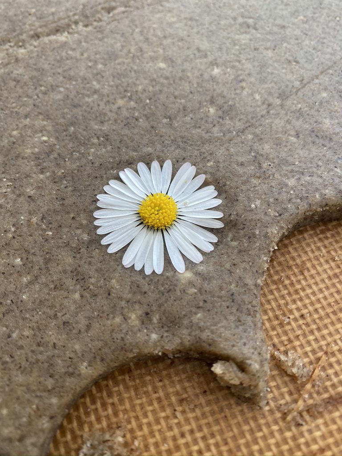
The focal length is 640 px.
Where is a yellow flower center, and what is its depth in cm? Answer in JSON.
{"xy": [158, 210], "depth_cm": 10.7}
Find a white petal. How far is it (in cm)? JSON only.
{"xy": [204, 221], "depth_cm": 10.9}
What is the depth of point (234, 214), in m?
0.111
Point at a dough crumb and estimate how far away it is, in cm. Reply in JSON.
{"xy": [292, 364], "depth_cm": 10.7}
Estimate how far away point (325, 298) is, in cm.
11.4
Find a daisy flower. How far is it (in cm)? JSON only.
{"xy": [157, 215], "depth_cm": 10.7}
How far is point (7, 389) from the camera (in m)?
0.099
